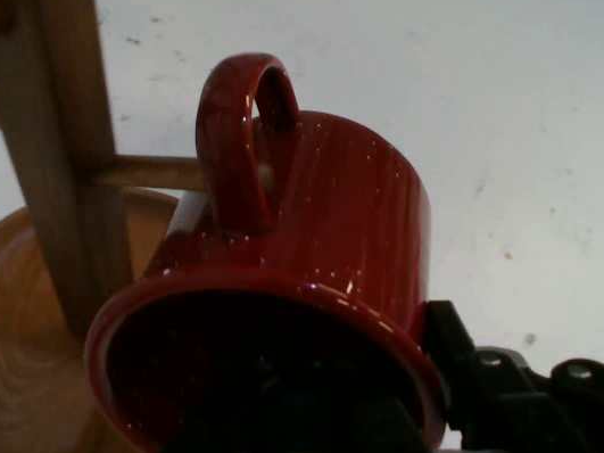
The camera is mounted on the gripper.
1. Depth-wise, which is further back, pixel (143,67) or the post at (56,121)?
pixel (143,67)
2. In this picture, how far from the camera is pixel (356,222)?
approx. 6.1 inches
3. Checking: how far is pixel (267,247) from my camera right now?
approx. 5.5 inches
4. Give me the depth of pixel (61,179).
approx. 7.3 inches
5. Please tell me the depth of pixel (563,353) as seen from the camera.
approx. 13.9 inches
